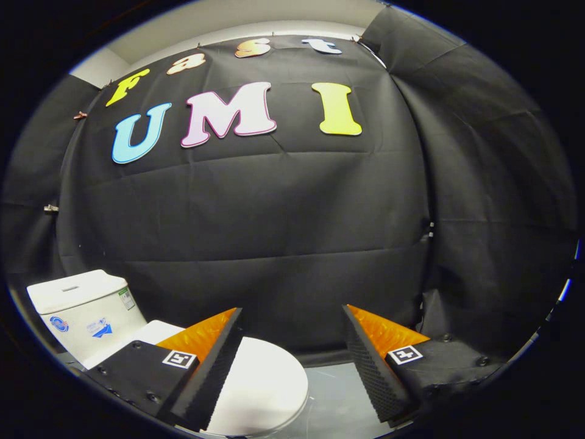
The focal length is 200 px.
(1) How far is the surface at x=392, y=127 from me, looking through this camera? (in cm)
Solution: 65.4 cm.
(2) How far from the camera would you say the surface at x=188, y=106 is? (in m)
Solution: The camera is 0.625 m from the surface at x=188, y=106.
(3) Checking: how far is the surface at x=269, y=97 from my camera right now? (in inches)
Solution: Roughly 25.2 in.
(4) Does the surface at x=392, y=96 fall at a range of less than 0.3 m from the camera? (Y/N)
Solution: N
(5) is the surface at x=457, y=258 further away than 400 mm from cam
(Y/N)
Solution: Y
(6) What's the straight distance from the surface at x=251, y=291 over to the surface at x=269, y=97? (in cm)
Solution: They're about 82.5 cm apart.
